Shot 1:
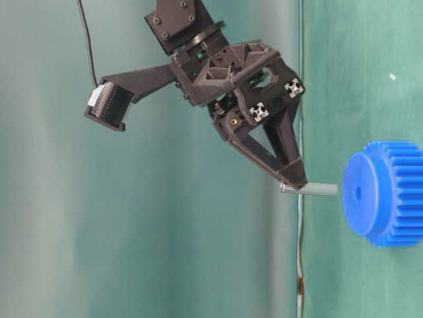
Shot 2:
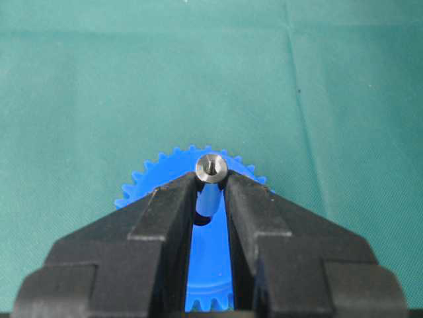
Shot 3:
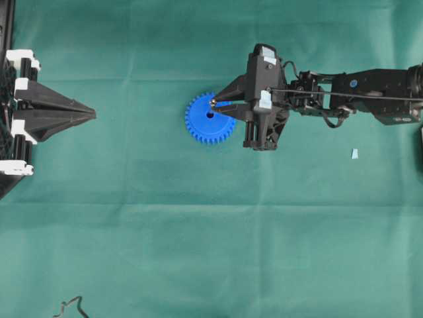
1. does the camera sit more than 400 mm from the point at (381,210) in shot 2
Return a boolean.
false
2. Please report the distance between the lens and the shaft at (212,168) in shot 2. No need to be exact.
Roughly 158 mm.
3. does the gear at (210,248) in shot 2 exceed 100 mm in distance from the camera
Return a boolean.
true
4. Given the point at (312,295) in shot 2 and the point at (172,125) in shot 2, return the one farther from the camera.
The more distant is the point at (172,125) in shot 2.
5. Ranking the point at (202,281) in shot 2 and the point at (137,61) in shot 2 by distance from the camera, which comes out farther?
The point at (137,61) in shot 2, by depth.
